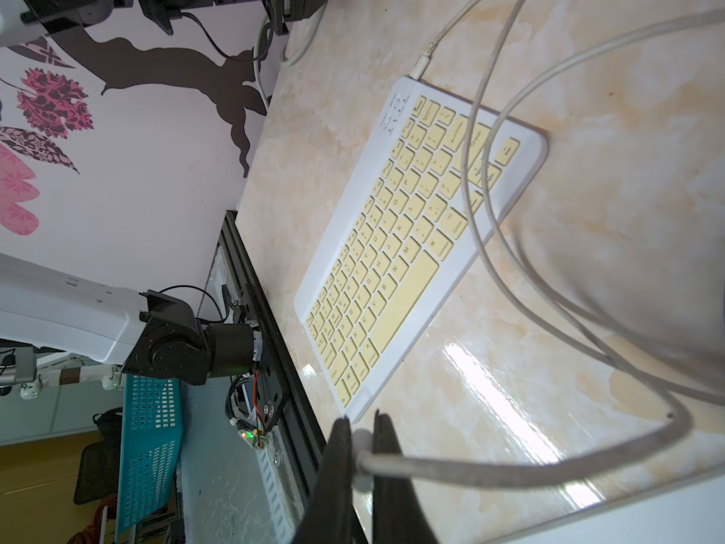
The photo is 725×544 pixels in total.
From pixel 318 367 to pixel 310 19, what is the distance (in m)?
0.428

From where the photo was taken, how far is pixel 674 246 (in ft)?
0.423

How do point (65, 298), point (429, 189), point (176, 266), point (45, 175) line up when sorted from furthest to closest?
point (176, 266), point (45, 175), point (65, 298), point (429, 189)

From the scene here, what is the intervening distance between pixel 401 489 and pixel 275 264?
1.254ft

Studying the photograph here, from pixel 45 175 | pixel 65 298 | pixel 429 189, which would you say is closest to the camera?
pixel 429 189

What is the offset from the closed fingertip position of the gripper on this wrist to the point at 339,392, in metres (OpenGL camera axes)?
(-0.020, -0.055, -0.186)

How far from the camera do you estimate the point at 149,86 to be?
461 millimetres

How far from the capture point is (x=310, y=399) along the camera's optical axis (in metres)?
0.324

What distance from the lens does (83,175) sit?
1.575 ft

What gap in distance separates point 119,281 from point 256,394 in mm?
425

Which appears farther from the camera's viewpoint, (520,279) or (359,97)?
(359,97)

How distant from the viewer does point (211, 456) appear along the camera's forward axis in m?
0.534

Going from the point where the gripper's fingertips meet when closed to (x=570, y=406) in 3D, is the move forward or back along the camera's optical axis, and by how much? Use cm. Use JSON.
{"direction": "forward", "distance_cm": 5.4}

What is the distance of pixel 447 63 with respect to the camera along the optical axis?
0.742 ft

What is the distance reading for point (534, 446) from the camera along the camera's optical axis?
0.530 feet

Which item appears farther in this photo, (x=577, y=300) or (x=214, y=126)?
(x=214, y=126)

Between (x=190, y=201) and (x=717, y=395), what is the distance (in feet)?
2.244

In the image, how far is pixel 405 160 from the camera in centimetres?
24.5

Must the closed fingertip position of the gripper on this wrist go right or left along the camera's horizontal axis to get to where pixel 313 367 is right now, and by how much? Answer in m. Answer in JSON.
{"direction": "left", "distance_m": 0.052}

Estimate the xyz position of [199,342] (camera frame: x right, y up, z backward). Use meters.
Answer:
(-0.184, -0.074, -0.342)

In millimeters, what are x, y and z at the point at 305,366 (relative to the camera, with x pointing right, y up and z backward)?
(-64, -97, -338)

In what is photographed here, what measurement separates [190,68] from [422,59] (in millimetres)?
427

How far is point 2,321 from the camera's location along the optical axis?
0.794ft

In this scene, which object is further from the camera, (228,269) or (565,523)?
(228,269)

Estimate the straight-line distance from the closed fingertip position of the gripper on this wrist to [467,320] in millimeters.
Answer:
122

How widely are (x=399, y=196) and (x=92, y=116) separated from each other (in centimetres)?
51.0

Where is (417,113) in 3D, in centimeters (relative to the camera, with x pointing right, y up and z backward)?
(4.3, 11.8, -24.0)
